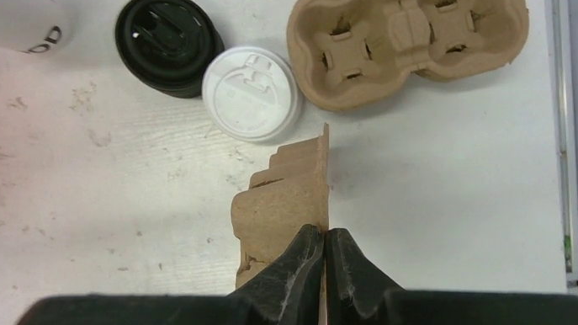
A guess about which side of the white lid at 252,98 the brown pulp cup carrier at 443,30 is on turned out incorrect. Which side was guessed, left or right? -> Left.
Poking the brown pulp cup carrier at 443,30 so it moves away from the image's vertical centre line: right or left side? -> Left.
